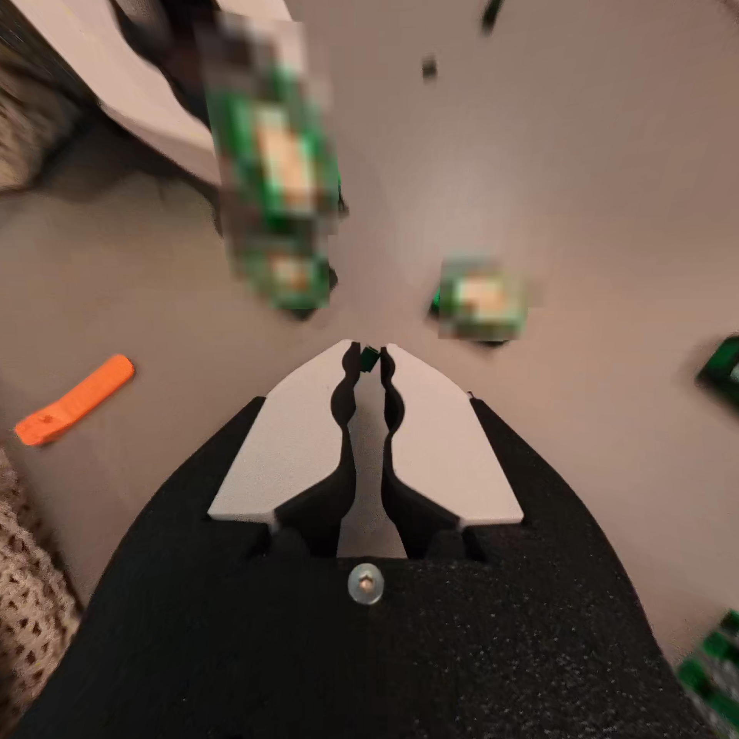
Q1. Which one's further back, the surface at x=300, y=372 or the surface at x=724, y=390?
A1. The surface at x=724, y=390.

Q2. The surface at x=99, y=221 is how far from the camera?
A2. 0.200 meters.

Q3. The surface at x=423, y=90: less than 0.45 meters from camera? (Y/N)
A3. Y.

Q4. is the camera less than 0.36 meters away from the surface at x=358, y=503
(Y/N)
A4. Y.

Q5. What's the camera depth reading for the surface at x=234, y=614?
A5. 0.046 meters.

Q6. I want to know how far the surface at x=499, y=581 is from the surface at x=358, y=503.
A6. 0.145 meters.

